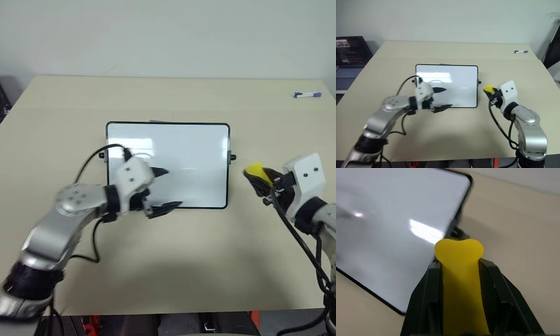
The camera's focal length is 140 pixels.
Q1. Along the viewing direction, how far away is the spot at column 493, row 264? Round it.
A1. 3 in.

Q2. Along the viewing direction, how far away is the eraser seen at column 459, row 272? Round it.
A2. 4 in.

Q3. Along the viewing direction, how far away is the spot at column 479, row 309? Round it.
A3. 3 in.

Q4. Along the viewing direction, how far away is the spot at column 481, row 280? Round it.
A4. 3 in.

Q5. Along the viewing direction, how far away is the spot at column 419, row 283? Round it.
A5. 3 in.

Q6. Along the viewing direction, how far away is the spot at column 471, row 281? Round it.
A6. 4 in.

